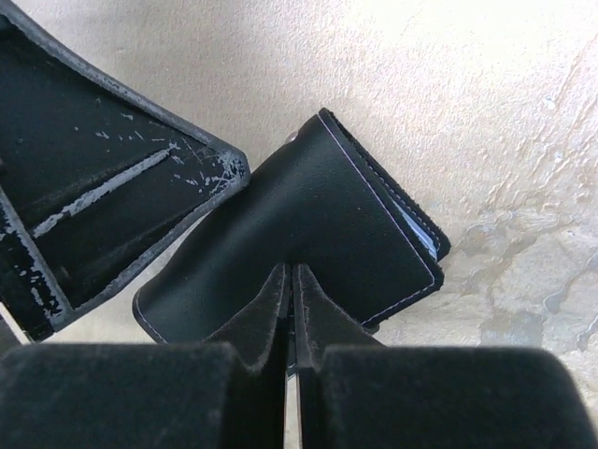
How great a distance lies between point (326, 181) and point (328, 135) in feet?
0.052

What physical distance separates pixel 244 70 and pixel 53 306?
4.11 inches

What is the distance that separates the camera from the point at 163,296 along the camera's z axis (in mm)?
162

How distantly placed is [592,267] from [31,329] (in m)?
0.182

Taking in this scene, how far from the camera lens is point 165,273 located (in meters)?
0.165

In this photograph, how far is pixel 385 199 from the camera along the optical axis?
14.1 centimetres

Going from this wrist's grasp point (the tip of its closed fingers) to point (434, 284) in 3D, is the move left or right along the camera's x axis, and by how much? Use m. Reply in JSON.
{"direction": "right", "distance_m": 0.051}

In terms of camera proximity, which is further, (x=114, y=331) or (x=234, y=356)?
(x=114, y=331)

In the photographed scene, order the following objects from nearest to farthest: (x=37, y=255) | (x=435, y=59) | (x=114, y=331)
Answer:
(x=37, y=255)
(x=435, y=59)
(x=114, y=331)

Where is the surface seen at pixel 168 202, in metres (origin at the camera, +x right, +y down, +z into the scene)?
(-0.039, -0.007, 0.121)

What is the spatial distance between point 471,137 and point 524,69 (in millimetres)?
27

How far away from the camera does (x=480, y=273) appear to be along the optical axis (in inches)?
6.29

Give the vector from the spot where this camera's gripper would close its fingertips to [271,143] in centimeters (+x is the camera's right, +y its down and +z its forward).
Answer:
(-0.8, -4.9, 0.8)

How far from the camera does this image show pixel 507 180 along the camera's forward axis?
0.149 m

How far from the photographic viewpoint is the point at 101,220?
0.105 metres

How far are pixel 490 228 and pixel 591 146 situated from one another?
4.4 cm

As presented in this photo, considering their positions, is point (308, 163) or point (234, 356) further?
point (308, 163)

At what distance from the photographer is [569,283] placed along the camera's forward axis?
0.156m

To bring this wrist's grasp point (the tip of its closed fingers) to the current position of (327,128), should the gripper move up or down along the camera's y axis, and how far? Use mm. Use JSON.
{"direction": "up", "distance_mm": 51}

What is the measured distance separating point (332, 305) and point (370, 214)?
0.165ft

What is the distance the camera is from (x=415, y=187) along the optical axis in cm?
15.4

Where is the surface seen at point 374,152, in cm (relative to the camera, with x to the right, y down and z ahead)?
(2.8, -2.7, 15.3)

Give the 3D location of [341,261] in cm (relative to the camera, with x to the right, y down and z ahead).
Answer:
(1.5, 1.3, 14.9)

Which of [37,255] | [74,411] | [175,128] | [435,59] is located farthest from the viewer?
[435,59]

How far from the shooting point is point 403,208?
0.145 metres

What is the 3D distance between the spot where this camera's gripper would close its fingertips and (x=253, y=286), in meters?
0.017

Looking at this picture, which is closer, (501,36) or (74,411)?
(74,411)
